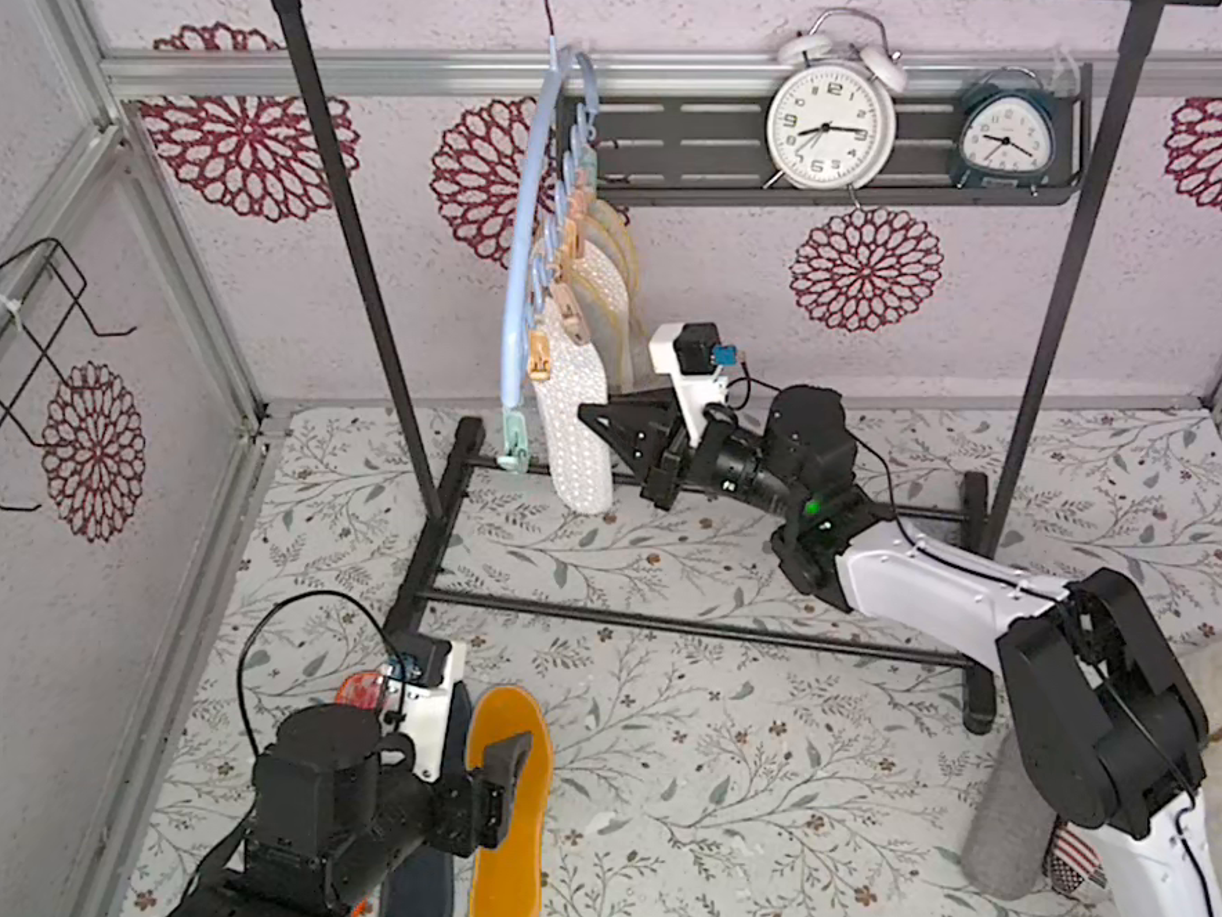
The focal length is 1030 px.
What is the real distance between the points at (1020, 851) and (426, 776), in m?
0.501
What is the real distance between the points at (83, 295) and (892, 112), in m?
0.716
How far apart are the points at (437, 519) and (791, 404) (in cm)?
50.0
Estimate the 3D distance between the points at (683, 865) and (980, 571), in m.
0.399
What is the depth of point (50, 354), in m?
0.836
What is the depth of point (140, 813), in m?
0.933
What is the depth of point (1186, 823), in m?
0.610
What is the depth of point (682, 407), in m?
0.784
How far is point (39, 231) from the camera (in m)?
0.854
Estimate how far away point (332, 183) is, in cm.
78.4
